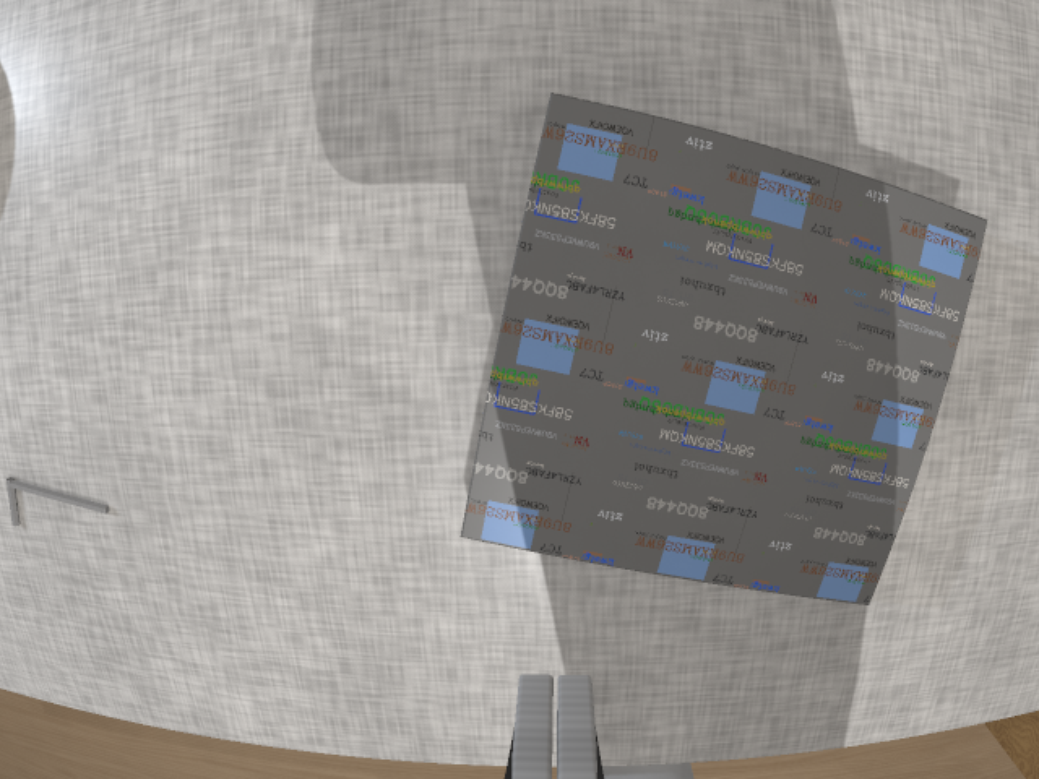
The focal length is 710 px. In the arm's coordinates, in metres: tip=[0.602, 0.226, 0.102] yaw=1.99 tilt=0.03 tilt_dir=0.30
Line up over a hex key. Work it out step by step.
Hex key: pixel (46, 494)
Spot straight below the gripper: (558, 511)
Offset right in the image ≈ -0.246 m
Offset up in the image ≈ -0.016 m (measured parallel to the ground, though from here the point appears above the landing spot)
Image right, in the arm's axes = (cos(yaw), sin(yaw)) = (cos(1.99), sin(1.99)) = (-0.407, 0.913)
Image up, in the arm's axes = (-sin(yaw), cos(yaw)) = (-0.913, -0.407)
Move = offset right × image right + offset up × image up = -0.246 × (-0.407, 0.913) + (-0.016) × (-0.913, -0.407) = (0.115, -0.218) m
Goal = tip + move = (0.602, 0.226) + (0.115, -0.218) = (0.717, 0.008) m
Distance to move = √(0.115² + (-0.218)²) = 0.246 m
Lined up to begin with (within 0.02 m)? 0.246 ≥ 0.02, so no
